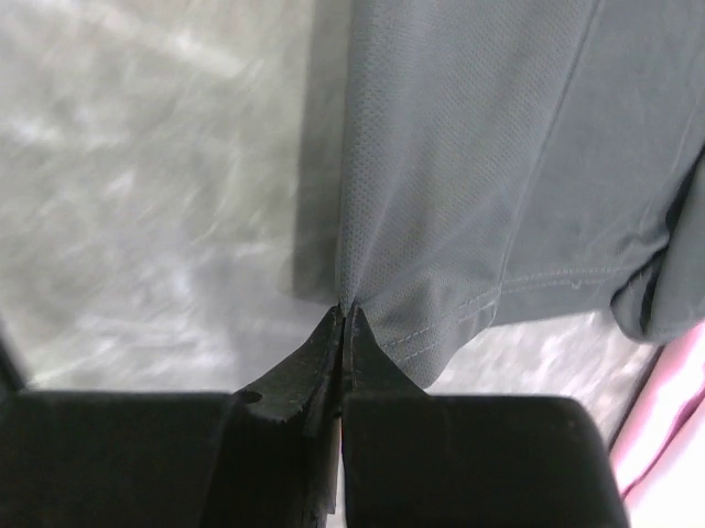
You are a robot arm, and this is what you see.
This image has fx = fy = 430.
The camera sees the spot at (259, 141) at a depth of 5.4 inches.
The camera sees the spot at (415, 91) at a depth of 5.7 inches.
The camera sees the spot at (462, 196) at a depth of 6.9 inches.
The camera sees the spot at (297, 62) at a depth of 5.0 inches.
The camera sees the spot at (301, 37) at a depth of 4.9 inches.
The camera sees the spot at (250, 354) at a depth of 7.3 inches.
